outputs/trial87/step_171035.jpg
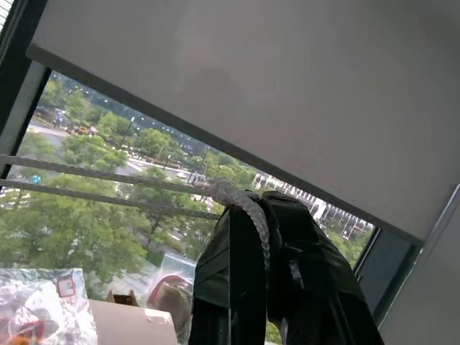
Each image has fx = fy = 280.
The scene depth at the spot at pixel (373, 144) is 27.7 in.
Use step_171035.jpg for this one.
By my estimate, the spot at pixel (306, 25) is 22.5 in from the camera.
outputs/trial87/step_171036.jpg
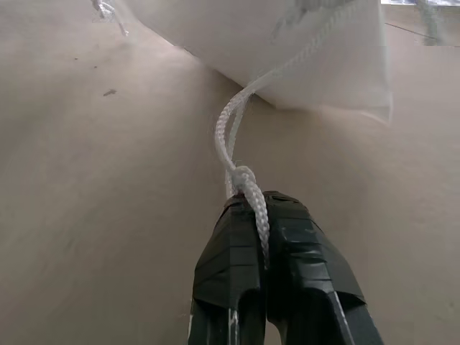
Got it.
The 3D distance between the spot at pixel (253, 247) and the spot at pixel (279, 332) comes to 0.9 in.
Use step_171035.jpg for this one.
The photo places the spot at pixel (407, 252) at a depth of 33.3 in.
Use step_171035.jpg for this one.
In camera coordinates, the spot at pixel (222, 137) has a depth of 22.4 in.
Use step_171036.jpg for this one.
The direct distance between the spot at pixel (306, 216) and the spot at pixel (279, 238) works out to 0.4 in.
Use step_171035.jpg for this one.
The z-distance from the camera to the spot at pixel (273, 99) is 22.9 in.
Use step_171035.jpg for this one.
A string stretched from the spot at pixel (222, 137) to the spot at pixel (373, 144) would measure 15.8 in.
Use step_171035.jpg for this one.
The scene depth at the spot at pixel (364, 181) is 28.4 in.
